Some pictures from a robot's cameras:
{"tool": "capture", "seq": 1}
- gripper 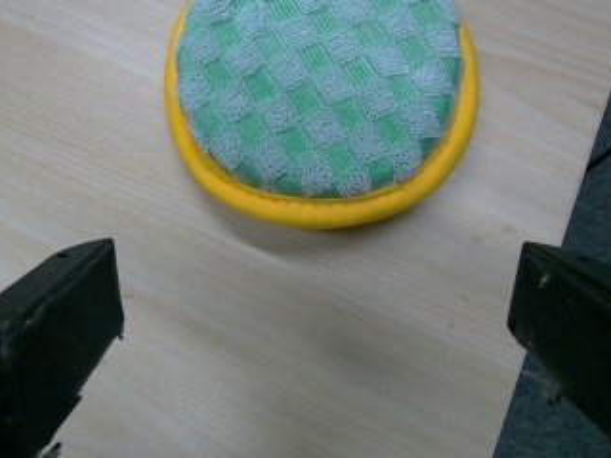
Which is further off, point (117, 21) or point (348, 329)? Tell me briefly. Point (117, 21) sits farther back.
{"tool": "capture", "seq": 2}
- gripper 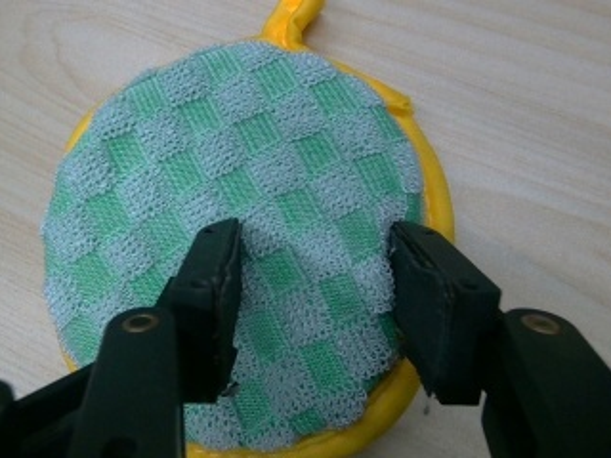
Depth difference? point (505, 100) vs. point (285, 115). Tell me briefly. 2.9cm behind.
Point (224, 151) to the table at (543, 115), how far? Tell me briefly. Somewhere around 10.2cm.
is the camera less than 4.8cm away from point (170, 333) no
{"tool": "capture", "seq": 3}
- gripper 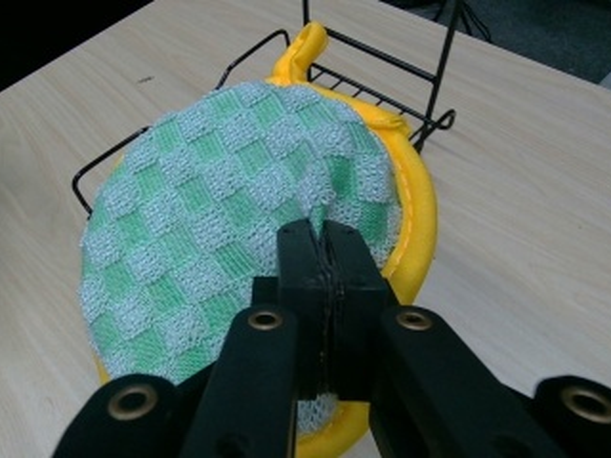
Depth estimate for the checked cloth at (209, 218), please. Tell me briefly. I'd say 12.0cm.
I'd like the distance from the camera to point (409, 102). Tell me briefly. It's 33.2cm away.
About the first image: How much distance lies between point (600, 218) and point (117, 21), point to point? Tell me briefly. Straight line: 88.4cm.
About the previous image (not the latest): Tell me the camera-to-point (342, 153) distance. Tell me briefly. Somewhere near 10.6cm.
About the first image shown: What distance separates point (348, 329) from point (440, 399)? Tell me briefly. I get 4.0cm.
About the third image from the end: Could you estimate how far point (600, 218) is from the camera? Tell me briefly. It's roughly 79.9cm from the lens.
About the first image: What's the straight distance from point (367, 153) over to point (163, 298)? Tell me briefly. 9.1cm or so.
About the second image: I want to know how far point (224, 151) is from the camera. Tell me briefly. It's roughly 10.7cm from the lens.
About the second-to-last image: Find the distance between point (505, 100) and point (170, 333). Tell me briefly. Straight line: 12.7cm.
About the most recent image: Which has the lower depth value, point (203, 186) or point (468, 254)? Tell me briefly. Point (203, 186).
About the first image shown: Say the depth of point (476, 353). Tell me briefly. 15.3cm from the camera.
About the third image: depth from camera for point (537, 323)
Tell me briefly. Its depth is about 23.5cm.
